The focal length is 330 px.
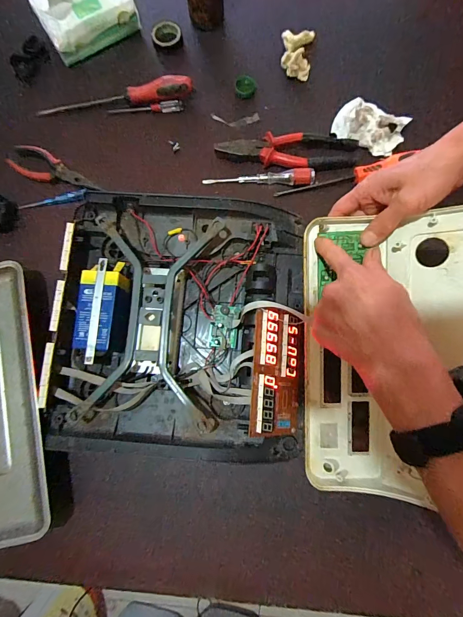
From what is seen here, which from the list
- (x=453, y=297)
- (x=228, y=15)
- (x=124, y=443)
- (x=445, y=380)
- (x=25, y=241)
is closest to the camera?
(x=445, y=380)

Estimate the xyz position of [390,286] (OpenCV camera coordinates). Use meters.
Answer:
(0.145, -0.020, 0.301)

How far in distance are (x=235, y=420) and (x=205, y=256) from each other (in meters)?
0.218

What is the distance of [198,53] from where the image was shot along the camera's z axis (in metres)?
0.579

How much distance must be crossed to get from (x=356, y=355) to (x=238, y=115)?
445 millimetres

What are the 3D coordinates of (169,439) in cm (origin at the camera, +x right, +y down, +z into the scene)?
(-7.6, 15.9, 40.2)

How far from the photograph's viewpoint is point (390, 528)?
43.1cm

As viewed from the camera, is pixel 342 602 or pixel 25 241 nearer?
pixel 342 602

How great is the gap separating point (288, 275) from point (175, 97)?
332 mm

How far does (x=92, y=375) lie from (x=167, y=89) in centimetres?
43.9

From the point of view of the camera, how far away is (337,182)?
493 millimetres

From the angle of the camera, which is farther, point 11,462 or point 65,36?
point 65,36

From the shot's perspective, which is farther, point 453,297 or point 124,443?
point 124,443

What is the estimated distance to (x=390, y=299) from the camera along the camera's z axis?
0.960 ft

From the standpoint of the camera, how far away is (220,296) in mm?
457

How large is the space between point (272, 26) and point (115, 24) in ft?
0.871

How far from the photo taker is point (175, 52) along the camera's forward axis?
0.571 m

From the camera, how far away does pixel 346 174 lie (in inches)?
19.85

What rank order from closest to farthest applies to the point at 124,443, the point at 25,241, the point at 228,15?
the point at 124,443, the point at 25,241, the point at 228,15

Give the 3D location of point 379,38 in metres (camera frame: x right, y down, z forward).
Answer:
(0.270, -0.491, 0.598)

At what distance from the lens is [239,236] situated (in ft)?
1.467

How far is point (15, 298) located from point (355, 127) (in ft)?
1.804

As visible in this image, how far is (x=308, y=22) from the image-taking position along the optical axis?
59.7 cm
